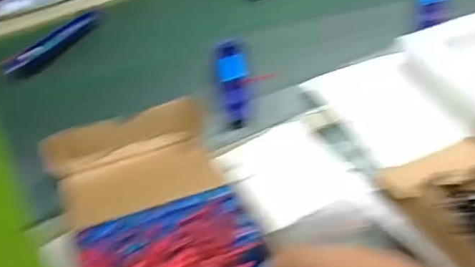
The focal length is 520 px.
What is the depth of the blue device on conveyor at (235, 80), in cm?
69.2
